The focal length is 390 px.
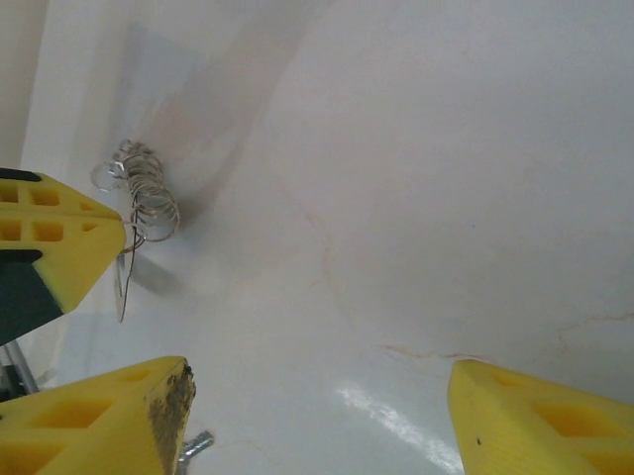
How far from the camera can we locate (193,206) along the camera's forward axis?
228 millimetres

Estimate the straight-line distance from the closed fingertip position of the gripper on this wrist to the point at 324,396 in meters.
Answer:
0.07

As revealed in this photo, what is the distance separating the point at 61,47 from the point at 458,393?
1.855 feet

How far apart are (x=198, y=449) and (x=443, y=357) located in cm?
14.8

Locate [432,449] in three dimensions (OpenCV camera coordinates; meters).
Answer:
(0.037, 0.067, 0.122)

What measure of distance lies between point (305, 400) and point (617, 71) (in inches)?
5.86

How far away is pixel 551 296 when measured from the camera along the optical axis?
0.10 m

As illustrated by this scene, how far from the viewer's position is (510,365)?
0.11 meters

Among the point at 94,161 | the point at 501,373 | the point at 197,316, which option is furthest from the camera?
the point at 94,161

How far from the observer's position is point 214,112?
0.22m

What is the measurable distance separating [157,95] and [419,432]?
10.54 inches

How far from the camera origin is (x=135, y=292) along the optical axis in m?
0.27

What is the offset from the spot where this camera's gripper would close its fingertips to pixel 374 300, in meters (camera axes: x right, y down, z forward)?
(0.020, -0.011, 0.047)

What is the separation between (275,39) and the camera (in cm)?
19.3

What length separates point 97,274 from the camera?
16.1cm

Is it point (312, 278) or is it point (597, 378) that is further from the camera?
point (312, 278)

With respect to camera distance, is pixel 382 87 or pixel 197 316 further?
pixel 197 316

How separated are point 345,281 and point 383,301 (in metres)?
0.02

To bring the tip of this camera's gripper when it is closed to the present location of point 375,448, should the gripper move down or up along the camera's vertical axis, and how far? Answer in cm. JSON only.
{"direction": "down", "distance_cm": 4.0}

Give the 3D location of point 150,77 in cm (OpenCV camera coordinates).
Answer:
(-12.3, -11.9, 28.7)

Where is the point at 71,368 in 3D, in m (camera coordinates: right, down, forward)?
(-0.214, 0.115, 0.338)

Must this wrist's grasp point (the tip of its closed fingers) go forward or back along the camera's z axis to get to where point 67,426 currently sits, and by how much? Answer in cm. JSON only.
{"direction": "back", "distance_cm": 2.2}

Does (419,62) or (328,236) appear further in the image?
(328,236)

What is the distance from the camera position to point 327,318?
155 millimetres

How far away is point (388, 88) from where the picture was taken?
146 mm

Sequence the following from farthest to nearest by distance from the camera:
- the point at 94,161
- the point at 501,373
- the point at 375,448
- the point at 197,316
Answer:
the point at 94,161 > the point at 197,316 > the point at 375,448 > the point at 501,373

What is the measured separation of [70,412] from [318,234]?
0.11 m
